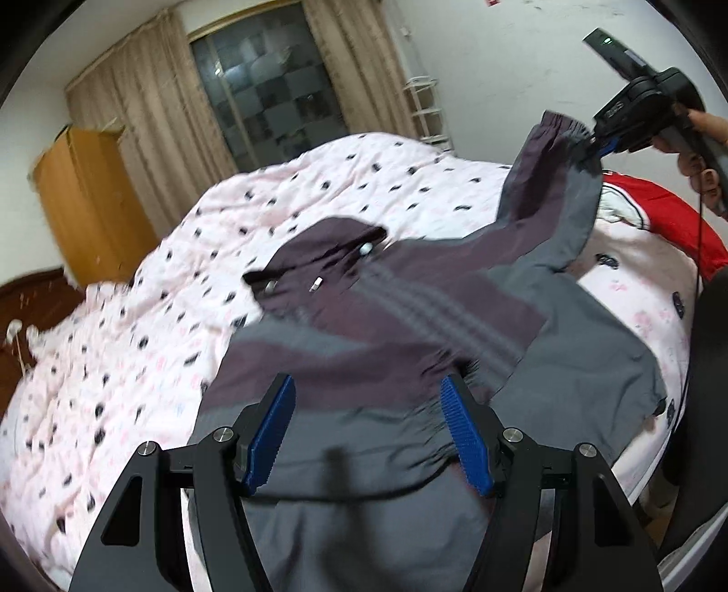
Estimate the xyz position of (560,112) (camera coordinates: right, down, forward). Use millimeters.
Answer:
(939, -936, 832)

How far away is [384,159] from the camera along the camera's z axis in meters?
0.80

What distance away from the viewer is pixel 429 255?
327mm

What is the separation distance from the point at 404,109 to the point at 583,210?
2056 millimetres

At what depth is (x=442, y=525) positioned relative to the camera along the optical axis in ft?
0.35

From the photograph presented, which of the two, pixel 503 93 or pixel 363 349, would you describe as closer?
pixel 363 349

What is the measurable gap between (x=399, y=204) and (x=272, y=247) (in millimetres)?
310

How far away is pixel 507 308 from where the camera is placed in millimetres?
217

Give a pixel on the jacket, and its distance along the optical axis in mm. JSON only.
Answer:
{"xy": [410, 328], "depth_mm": 234}

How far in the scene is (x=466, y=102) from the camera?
1.40 meters

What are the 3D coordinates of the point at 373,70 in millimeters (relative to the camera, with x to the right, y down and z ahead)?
(67, -1802, 1549)

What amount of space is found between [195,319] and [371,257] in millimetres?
361

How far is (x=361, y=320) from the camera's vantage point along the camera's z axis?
0.853 feet

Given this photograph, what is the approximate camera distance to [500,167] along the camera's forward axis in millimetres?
596

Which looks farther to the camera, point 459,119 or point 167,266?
point 459,119

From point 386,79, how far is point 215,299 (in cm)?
208.6

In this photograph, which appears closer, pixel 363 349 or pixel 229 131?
pixel 363 349

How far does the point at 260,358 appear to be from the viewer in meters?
0.23
